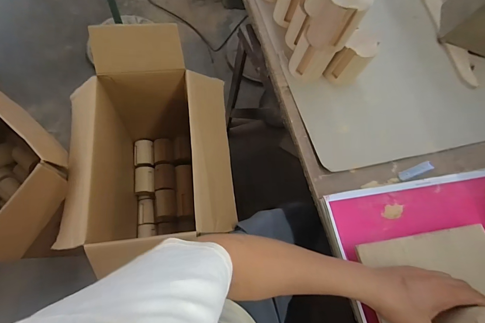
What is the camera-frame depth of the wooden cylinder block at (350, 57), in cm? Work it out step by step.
Opposite edges: (372, 36), (332, 83)
Physical span parallel to the image plane ≈ 13.4 cm
Span in pixels = √((372 − 332)² + (83 − 36)²) = 62 px
Focal length ≈ 280 px
Distance from the camera = focal length × physical span / span in pixels = 280 × 13.4 / 62 = 60.5 cm
